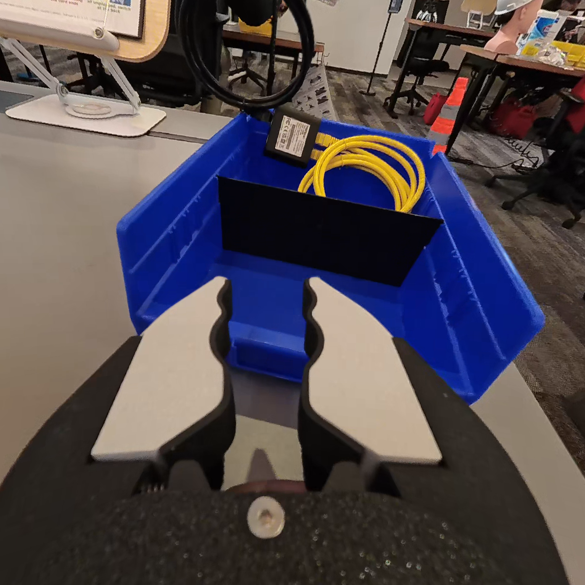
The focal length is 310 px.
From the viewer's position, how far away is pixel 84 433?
0.199ft

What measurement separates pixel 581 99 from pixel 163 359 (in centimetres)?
272.4

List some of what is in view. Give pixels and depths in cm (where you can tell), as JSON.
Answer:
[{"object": "coiled yellow ethernet cord", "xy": [371, 165]}, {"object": "blue bin", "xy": [173, 224], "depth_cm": 20.2}, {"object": "coiled black cord", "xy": [244, 30]}, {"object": "orange cone", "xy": [446, 113], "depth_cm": 165.8}, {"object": "black divider", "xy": [323, 232], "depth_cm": 28.9}, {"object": "white stand", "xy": [85, 113], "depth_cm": 51.9}]

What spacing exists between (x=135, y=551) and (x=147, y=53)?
544 millimetres

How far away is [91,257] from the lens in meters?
0.277

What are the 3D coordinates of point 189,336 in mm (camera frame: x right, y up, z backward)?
(-31, -13, -89)

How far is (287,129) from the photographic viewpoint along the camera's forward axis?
0.338 m

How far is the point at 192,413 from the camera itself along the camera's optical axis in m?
0.067

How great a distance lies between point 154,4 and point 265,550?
57.3 cm

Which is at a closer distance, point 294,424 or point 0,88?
point 294,424

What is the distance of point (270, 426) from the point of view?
192 millimetres

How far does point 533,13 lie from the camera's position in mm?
2031

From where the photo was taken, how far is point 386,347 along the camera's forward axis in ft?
0.300

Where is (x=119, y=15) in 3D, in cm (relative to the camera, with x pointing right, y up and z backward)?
(-22.6, 35.8, -39.9)

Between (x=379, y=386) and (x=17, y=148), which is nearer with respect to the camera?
(x=379, y=386)

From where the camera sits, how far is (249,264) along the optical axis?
30.6 cm

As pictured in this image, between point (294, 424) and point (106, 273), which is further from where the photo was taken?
point (106, 273)

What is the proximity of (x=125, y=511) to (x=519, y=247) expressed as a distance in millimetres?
2355
